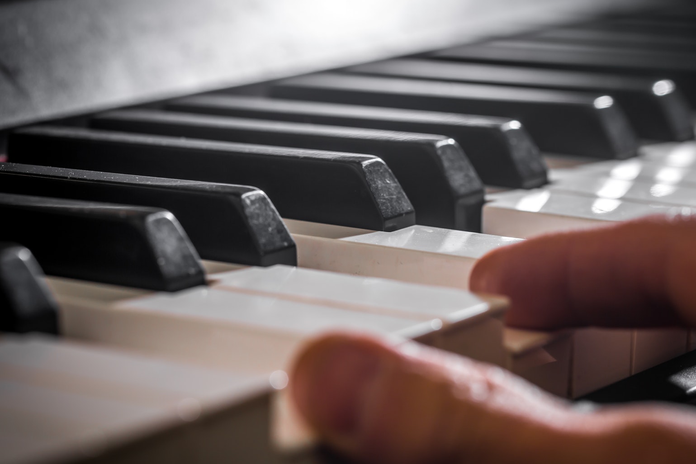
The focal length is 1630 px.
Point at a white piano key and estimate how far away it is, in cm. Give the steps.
Pixel: (385, 301)
Endpoints: (220, 274), (499, 326)
Apparent size = sqrt((499 - 220)^2 + (326 - 274)^2) = 284 px
Actual size: about 4.6 cm
Depth = focal length * actual size / apparent size = 1630 * 4.6 / 284 = 26.4 cm
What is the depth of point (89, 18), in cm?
38.5
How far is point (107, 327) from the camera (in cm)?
25.8
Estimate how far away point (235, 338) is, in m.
0.250
